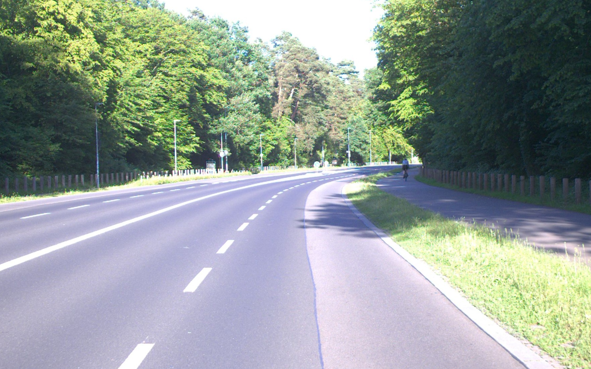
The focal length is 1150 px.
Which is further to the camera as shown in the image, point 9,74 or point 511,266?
point 9,74

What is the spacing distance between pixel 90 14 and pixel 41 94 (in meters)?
6.20

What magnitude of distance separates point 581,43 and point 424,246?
59.7 ft

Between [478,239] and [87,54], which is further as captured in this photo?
[87,54]

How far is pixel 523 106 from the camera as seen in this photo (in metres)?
42.8

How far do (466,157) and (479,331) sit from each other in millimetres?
56903

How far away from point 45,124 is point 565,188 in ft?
126

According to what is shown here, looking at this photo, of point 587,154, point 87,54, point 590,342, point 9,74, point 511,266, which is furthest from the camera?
point 87,54

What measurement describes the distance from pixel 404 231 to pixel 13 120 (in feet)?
148

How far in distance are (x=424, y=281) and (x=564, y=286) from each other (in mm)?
2828

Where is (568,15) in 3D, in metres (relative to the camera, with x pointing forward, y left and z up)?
(31.30, -7.42, 4.57)

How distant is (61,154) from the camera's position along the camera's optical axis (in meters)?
70.5

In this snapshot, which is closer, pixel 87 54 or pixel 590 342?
pixel 590 342

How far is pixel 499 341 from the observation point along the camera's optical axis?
32.7ft

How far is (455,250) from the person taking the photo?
18.6 metres

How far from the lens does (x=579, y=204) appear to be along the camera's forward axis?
32.7 metres

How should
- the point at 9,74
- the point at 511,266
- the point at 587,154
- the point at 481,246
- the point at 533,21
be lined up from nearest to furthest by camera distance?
the point at 511,266 < the point at 481,246 < the point at 533,21 < the point at 587,154 < the point at 9,74

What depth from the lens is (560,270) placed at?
12.9 metres

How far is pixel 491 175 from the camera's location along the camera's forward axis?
50.6 metres

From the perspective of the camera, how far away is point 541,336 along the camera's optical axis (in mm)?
9924

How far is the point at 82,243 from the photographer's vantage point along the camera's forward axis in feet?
66.4

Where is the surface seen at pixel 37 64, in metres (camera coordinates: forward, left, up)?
(69.42, 15.52, 7.18)

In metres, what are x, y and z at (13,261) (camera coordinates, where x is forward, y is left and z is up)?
(16.86, 4.12, -1.12)
